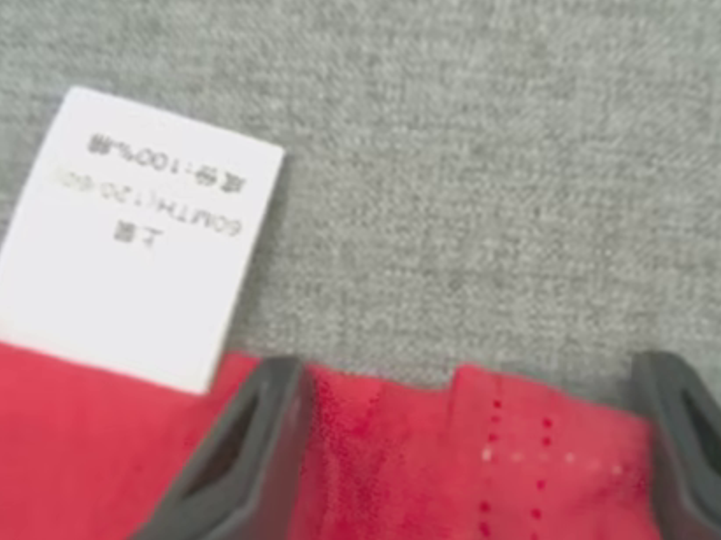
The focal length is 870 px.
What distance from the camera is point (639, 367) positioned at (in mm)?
96

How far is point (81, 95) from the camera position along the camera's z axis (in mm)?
108

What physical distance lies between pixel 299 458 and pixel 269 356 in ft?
0.045

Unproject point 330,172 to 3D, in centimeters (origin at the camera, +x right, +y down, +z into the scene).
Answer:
(-0.3, -1.2, 10.7)

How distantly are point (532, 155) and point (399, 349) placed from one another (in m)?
0.028

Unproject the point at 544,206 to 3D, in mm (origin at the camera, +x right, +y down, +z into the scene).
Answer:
(22, -8, 102)

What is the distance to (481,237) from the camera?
0.103m

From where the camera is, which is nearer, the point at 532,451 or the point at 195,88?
the point at 532,451

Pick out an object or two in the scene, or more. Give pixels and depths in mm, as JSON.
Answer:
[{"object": "white label", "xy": [132, 239], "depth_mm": 102}]

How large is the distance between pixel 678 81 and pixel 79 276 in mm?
74

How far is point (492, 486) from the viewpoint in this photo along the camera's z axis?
8.4cm

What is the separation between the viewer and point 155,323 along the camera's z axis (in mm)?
101

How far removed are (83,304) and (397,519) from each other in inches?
1.71

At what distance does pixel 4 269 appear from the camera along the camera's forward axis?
4.04 inches

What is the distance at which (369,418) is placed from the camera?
0.097 meters

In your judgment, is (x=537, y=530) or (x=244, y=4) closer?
(x=537, y=530)

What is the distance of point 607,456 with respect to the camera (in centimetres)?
8.5
